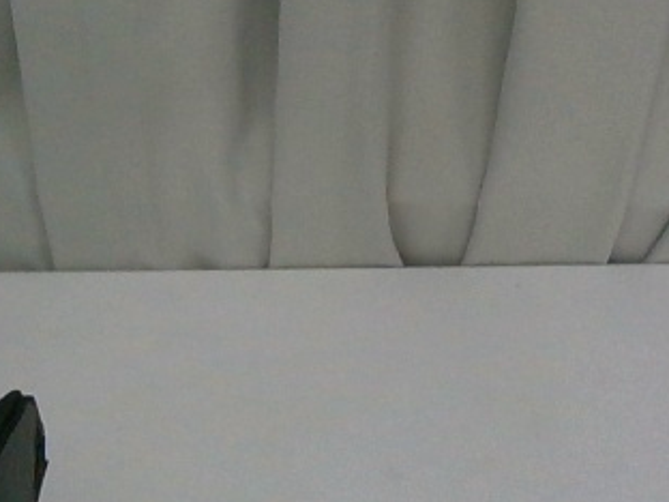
### I'd like the distance from the camera to the spot at pixel (408,80). Roughly is fine.
47 centimeters

### I'd like the distance from the camera to the spot at pixel (303,297). Roughly is fine.
55 centimeters

### I'd like the distance from the camera to the spot at pixel (256,453). Roughly is fine.
44 centimeters

### I'd like the distance from the camera to the spot at pixel (339,224). Roughly is fine.
54 centimeters

### I'd like the distance from the camera to the spot at pixel (164,20). Roughly is fine.
44 centimeters

### I'd like the distance from the camera to the spot at pixel (648,181). Roughly is fine.
53 centimeters

### Distance of the spot at pixel (580,417) from the lens? Roughly is fine.
47 centimeters

### need distance the spot at pixel (303,297) to the spot at pixel (339,224)
Roughly is fine.
5 centimeters

